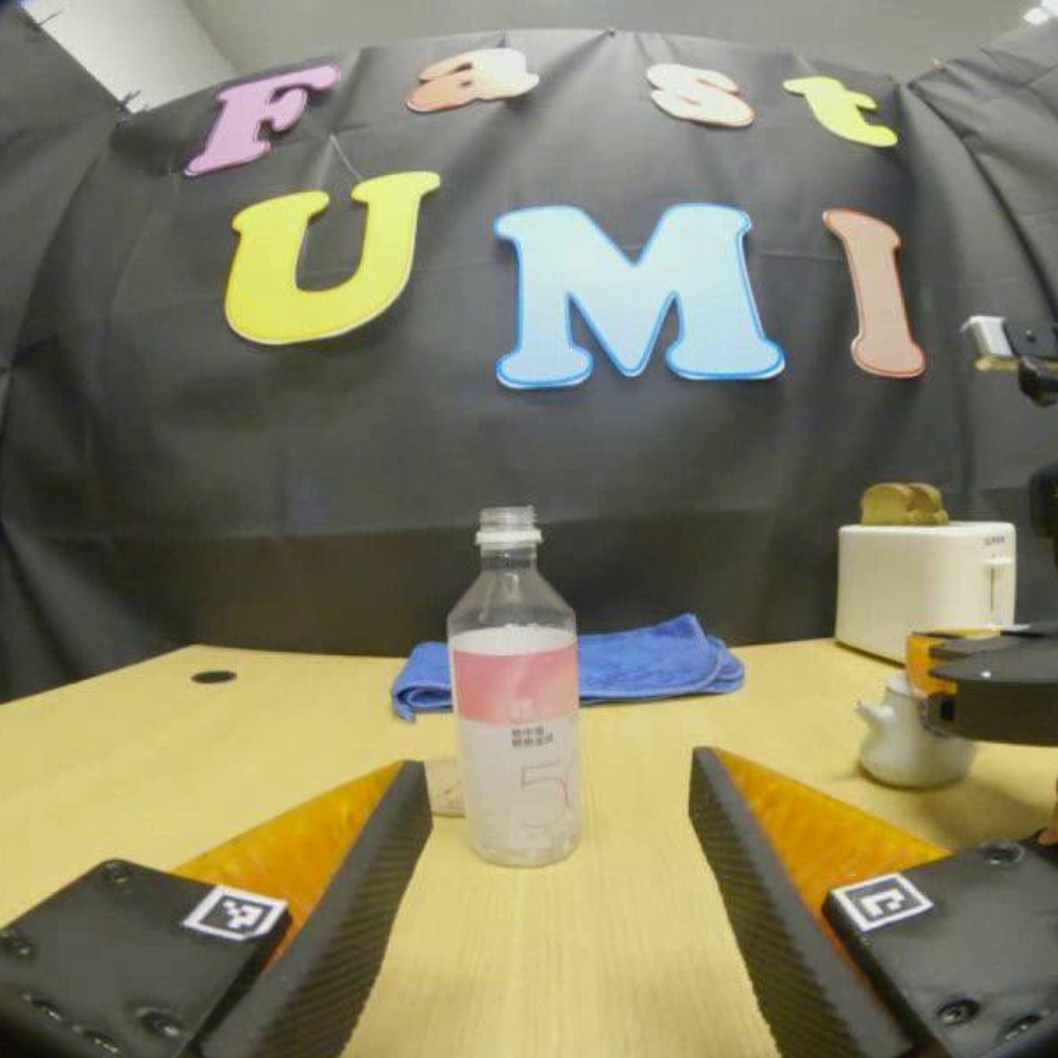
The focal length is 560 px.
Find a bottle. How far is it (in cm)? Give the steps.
Location: (511, 626)
Opposite edges: (453, 692), (576, 681)
Size in pixels = sqrt((576 - 453)^2 + (692 - 681)^2) = 123 px
Real size: about 5.6 cm
Depth = focal length * real size / size in pixels = 560 * 5.6 / 123 = 25.5 cm
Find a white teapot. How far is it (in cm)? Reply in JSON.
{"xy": [912, 758], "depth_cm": 25.8}
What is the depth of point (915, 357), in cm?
67.7
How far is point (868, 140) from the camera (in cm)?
69.5
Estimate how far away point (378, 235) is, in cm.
67.8
